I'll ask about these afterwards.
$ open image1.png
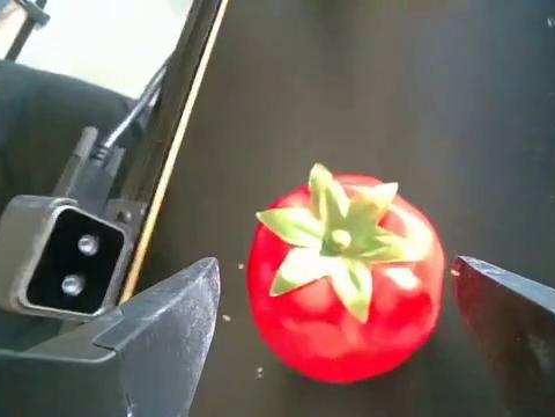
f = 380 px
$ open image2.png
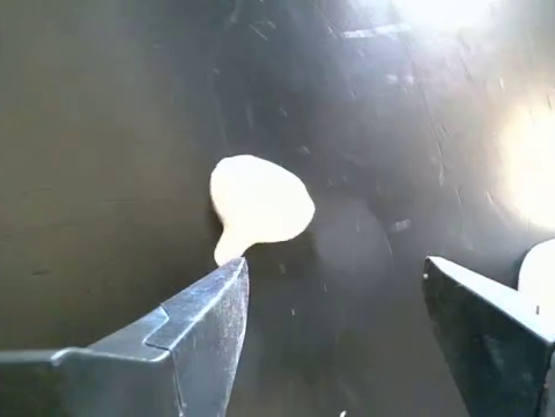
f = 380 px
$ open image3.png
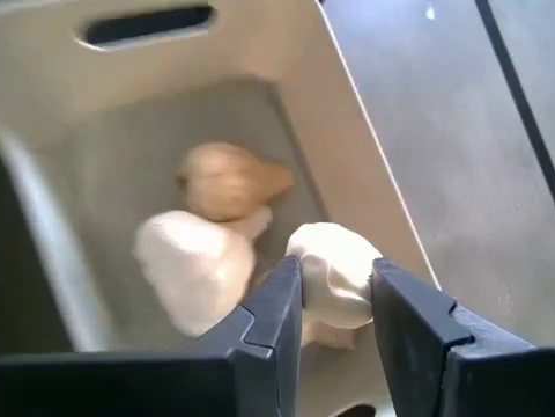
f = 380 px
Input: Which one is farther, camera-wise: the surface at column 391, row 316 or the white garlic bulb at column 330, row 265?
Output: The white garlic bulb at column 330, row 265.
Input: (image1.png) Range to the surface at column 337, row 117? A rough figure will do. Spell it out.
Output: Twenty centimetres.
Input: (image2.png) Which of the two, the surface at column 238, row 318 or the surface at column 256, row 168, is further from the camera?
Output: The surface at column 256, row 168.
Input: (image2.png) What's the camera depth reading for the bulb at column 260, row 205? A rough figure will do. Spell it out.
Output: Fifteen centimetres.
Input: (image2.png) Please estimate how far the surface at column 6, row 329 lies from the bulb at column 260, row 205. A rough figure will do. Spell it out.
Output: Nine centimetres.
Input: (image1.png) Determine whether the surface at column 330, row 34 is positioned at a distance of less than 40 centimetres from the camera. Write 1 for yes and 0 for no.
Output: 1
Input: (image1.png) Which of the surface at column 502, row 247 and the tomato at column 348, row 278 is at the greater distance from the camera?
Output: The surface at column 502, row 247.
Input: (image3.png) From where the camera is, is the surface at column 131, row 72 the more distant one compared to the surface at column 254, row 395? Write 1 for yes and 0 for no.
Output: 1
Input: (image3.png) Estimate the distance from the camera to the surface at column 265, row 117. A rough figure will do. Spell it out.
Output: Twenty-three centimetres.
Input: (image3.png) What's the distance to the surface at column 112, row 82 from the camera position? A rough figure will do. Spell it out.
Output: Nineteen centimetres.
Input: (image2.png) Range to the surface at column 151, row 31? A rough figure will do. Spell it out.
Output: Sixteen centimetres.
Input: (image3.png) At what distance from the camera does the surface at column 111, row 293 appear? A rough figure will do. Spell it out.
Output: Twenty centimetres.
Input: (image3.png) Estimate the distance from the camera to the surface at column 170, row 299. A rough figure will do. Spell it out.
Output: Seventeen centimetres.
